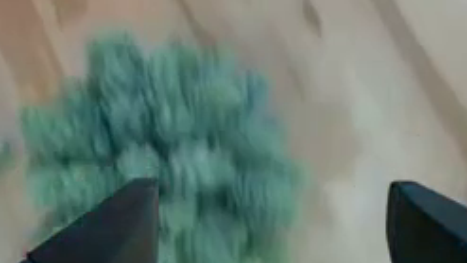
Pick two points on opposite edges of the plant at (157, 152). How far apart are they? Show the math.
Actual span ≈ 14.1 cm
Edges: (66, 85), (285, 246)
Span in the image = √((285 − 66)² + (246 − 85)²) = 272 px
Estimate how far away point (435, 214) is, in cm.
9.0
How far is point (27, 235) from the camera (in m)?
0.45
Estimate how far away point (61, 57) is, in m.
0.44
